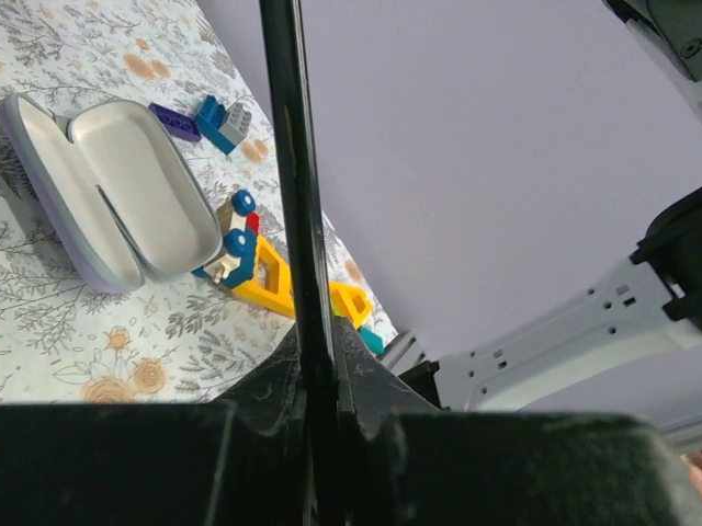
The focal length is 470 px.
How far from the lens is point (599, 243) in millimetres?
667

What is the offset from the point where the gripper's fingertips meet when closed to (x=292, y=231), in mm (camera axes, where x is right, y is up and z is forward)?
(-3, 26, -60)

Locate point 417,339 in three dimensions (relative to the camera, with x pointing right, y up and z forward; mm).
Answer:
(110, -128, 796)

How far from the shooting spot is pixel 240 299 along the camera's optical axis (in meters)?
0.503

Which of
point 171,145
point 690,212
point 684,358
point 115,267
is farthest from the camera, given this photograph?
point 684,358

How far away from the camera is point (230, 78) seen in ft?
2.505

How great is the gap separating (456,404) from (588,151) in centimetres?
43.1

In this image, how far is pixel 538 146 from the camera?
2.205 feet

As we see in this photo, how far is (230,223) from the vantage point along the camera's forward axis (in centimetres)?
47.7

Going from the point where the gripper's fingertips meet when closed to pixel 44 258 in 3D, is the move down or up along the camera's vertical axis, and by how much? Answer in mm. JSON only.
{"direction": "up", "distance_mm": 24}

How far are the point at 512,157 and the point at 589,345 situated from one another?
1.319ft

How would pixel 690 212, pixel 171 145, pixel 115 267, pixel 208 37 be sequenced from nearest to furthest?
pixel 690 212 → pixel 115 267 → pixel 171 145 → pixel 208 37

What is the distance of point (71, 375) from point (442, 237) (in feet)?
1.830

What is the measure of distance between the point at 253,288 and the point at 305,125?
42.3 centimetres

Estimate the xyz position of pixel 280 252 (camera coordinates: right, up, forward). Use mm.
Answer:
(-93, 13, 611)

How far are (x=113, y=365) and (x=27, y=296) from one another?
7.7cm

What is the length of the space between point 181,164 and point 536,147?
1.590ft

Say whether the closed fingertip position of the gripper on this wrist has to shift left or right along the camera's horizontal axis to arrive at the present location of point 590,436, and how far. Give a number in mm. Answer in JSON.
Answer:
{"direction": "right", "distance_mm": 26}

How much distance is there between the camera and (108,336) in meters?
0.356

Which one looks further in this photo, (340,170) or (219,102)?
(340,170)

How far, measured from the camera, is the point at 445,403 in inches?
16.43

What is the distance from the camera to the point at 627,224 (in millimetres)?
650

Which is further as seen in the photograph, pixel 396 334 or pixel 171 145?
pixel 396 334

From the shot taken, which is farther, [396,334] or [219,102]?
[396,334]

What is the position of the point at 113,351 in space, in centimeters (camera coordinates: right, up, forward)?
(-18.4, -6.8, 35.4)

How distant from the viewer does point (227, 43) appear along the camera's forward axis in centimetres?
81.9

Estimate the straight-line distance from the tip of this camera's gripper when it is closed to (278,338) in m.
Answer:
0.383
